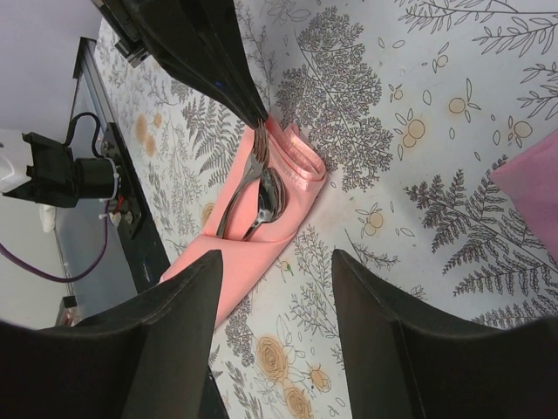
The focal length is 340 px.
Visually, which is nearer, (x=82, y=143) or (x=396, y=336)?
(x=396, y=336)

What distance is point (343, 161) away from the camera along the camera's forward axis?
235mm

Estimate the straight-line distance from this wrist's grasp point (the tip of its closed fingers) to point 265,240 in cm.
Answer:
12.5

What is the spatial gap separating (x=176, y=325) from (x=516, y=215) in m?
0.164

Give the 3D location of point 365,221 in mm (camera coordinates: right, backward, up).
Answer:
(57, -225, -5)

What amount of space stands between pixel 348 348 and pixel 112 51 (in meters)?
0.613

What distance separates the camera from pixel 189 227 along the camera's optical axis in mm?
394

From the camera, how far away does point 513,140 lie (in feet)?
0.535

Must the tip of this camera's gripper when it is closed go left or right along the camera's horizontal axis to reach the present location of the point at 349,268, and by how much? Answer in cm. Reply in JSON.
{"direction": "right", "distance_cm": 2.5}

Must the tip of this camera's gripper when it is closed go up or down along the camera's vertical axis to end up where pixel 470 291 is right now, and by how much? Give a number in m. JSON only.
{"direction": "down", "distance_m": 0.022}

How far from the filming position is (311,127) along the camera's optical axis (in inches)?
10.00

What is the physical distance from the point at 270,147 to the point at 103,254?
514 millimetres

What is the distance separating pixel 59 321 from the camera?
0.866 metres

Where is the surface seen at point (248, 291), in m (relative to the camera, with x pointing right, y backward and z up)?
(-0.028, -0.306, -0.069)

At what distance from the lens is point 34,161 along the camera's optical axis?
0.426m

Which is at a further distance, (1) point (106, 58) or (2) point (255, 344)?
(1) point (106, 58)

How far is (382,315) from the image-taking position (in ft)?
0.256

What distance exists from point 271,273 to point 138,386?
0.235 meters

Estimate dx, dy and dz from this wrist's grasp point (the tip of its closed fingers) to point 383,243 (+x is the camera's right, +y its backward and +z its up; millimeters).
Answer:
(67, -67, 0)

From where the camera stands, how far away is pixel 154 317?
0.248ft

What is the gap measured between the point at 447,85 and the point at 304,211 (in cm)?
11.9

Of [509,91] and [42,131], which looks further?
[42,131]

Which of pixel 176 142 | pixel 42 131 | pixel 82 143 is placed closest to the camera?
pixel 176 142

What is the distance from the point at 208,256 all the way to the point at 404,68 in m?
0.159

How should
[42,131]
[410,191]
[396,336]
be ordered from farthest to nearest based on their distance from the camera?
[42,131] > [410,191] > [396,336]

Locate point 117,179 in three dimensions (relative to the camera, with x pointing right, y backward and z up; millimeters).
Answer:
(-246, -517, 51)

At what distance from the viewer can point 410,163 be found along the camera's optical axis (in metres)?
0.201
